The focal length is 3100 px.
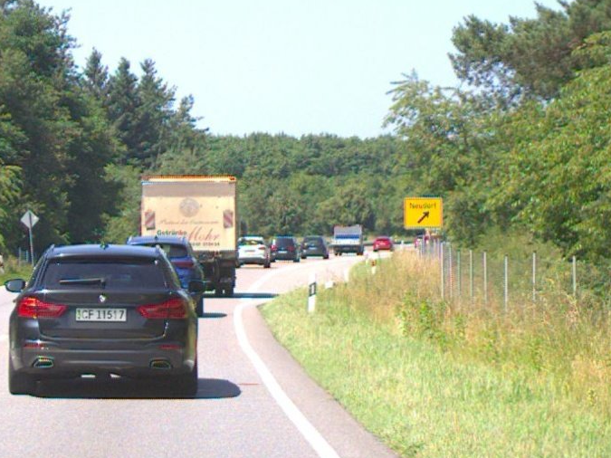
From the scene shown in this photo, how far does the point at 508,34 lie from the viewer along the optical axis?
59870 millimetres

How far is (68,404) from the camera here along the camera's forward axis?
28039 millimetres

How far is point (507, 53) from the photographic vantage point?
5961 cm

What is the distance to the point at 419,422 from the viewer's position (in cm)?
2401

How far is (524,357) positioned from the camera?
34.4 metres

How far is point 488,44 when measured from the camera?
60.5 m

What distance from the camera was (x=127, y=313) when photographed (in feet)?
95.1

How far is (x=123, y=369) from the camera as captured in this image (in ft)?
94.9
